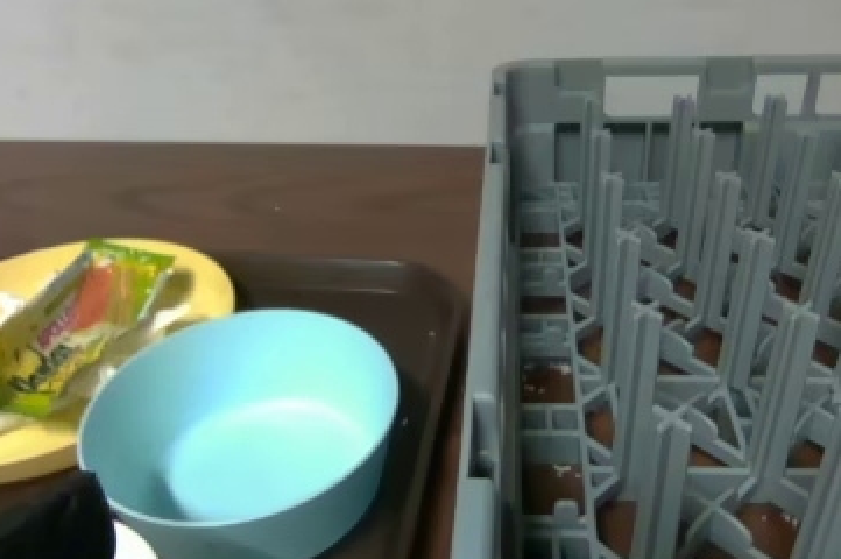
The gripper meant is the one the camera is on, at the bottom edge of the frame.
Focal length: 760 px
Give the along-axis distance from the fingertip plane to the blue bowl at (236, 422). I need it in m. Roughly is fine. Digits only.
0.20
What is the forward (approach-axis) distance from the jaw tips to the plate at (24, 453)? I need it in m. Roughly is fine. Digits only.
0.18
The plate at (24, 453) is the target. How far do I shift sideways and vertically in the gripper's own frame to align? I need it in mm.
left: 190 / down: 137
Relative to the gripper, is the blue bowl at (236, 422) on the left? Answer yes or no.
Yes.
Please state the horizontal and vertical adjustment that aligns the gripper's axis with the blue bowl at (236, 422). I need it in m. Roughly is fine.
left: 0.10 / down: 0.13
